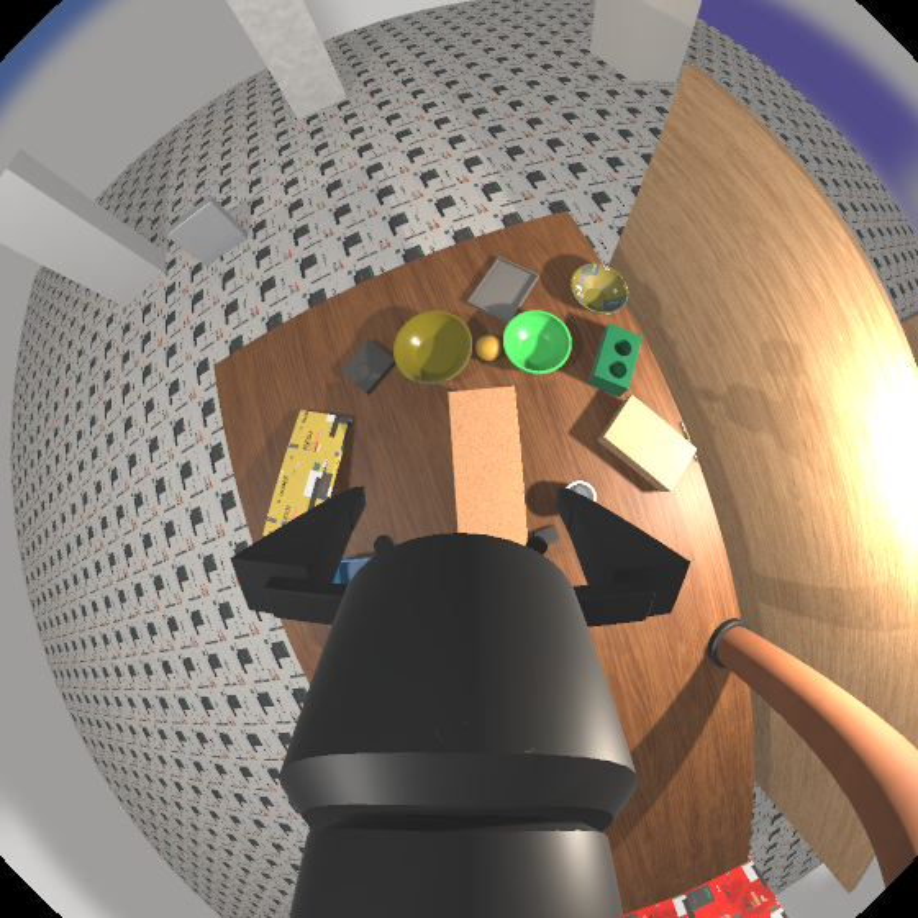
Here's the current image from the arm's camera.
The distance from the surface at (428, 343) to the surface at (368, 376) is 11 centimetres.
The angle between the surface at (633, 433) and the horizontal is 0°.
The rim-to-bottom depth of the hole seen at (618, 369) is 2 centimetres.
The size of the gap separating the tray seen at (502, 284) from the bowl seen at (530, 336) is 2 centimetres.
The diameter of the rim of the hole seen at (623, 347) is 3 centimetres.
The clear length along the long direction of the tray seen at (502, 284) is 10 centimetres.
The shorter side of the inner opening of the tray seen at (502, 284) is 7 centimetres.
